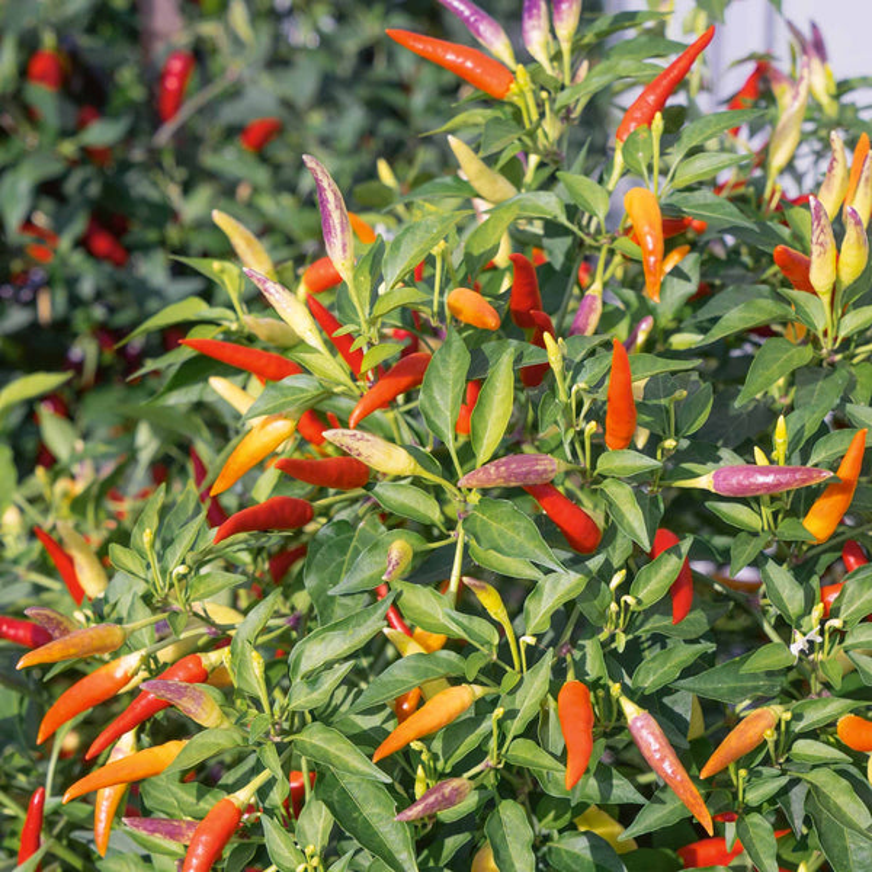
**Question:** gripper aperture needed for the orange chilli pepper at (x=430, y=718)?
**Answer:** 1 cm.

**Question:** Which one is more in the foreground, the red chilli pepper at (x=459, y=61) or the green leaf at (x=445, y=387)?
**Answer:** The green leaf.

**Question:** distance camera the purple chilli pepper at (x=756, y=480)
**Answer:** 57 cm.

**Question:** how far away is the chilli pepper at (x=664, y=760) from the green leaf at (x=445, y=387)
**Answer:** 15 cm.

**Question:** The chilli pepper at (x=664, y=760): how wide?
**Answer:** 1 cm.

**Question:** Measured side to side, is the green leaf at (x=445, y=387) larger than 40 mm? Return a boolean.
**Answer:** False

